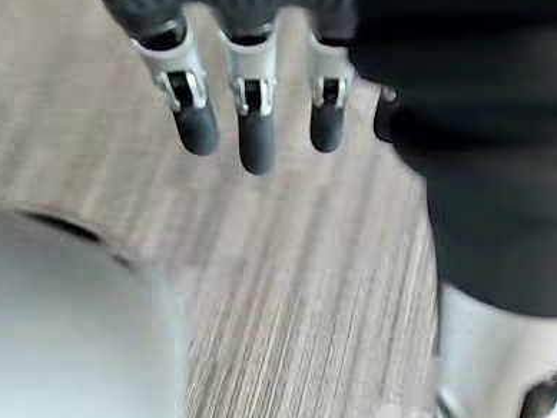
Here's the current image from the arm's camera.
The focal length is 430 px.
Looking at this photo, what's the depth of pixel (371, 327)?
approx. 77.5 centimeters
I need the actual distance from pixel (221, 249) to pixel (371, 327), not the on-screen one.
approx. 32.2 centimeters
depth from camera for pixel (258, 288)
approx. 68.0 centimeters
